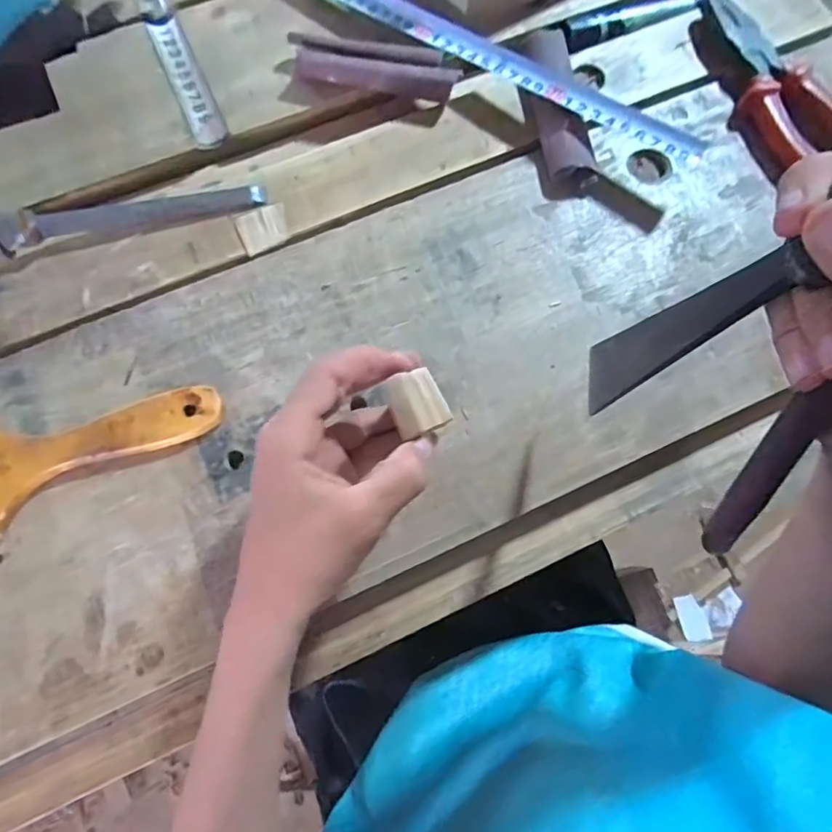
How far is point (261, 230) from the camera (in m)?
0.338
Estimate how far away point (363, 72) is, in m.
0.352
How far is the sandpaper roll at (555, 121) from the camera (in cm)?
35.9
